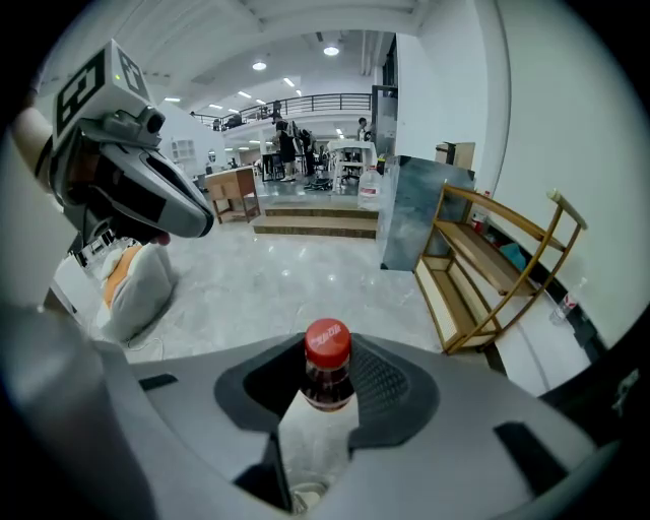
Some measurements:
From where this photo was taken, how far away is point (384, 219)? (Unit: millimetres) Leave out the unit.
1188
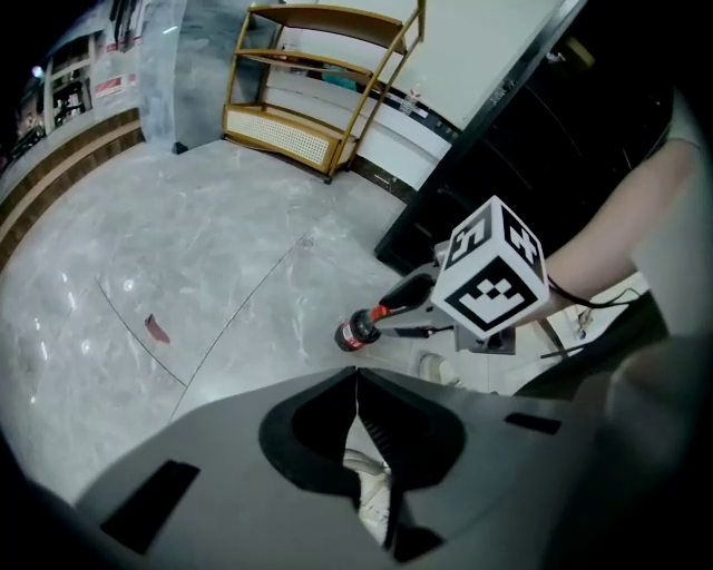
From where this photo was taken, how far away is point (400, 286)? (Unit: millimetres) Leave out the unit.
242
